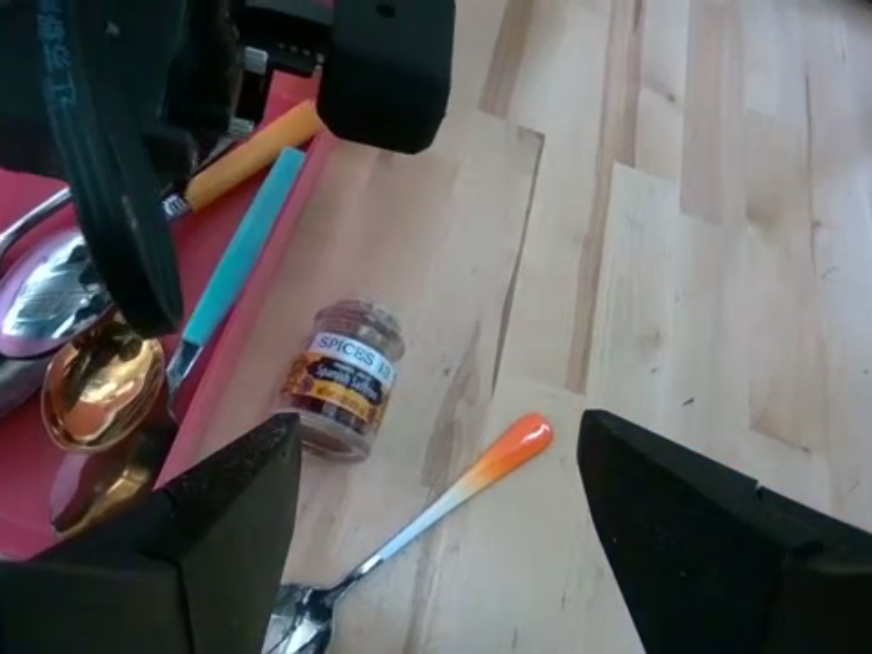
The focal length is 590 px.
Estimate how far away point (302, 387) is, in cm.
21.3
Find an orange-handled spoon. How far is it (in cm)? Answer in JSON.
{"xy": [427, 518], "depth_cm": 23.7}
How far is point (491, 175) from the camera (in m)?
0.32
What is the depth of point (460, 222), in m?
0.31
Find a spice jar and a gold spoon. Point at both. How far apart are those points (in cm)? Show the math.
Spice jar: at (344, 378), depth ≈ 21.4 cm
Gold spoon: at (100, 386), depth ≈ 20.9 cm
Difference in the image plane ≈ 8.7 cm
Depth difference = 21.4 - 20.9 = 0.5 cm
Total distance = sqrt(difference in the image plane^2 + depth difference^2) = sqrt(8.7^2 + 0.5^2) = 8.7 cm
